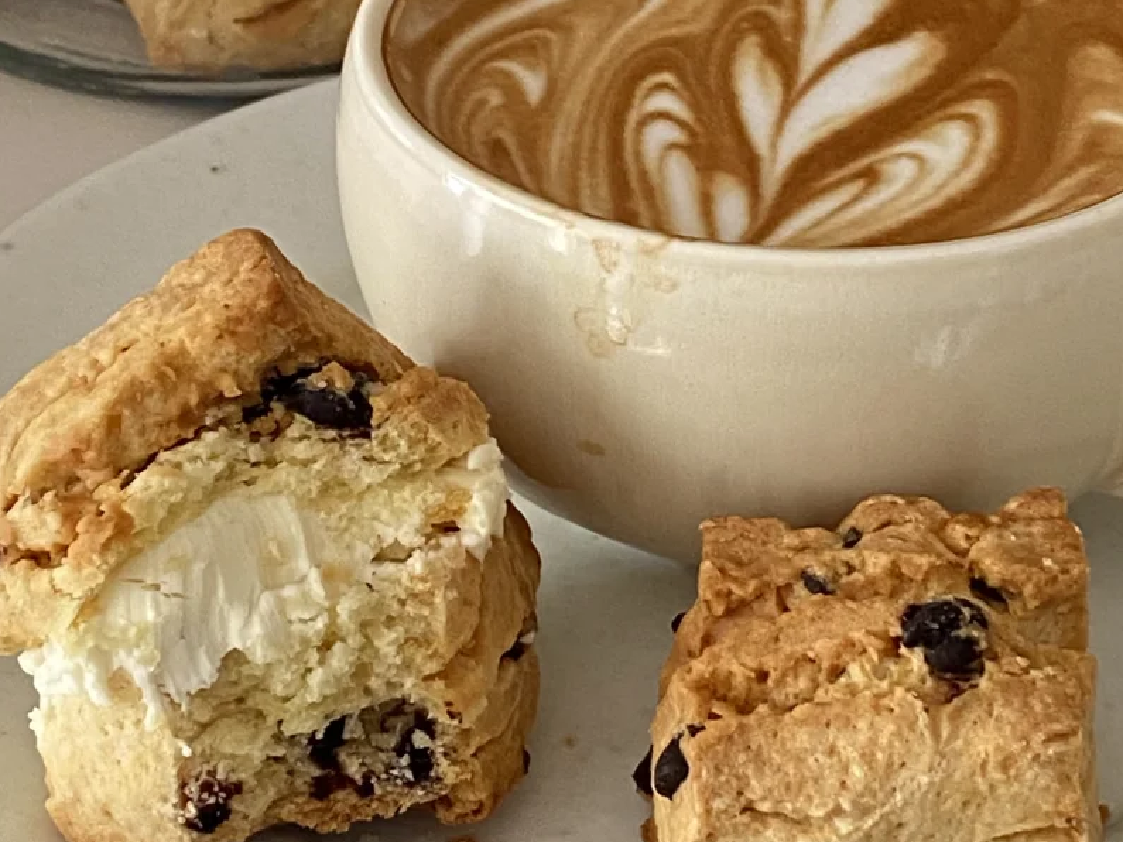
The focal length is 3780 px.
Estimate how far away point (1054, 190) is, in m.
0.410
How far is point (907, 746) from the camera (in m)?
0.363
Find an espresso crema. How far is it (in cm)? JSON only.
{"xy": [807, 52], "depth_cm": 43.5}
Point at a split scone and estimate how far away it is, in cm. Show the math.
Pixel: (243, 574)
Endpoints: (41, 366), (480, 817)
Size in pixels = √((480 − 41)² + (817 − 366)²) = 629 px
True size ≈ 6.3 cm
Distance from the camera = focal length × true size ÷ size in pixels = 3780 × 6.3 ÷ 629 = 37.9 cm
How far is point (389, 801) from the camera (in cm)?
38.0
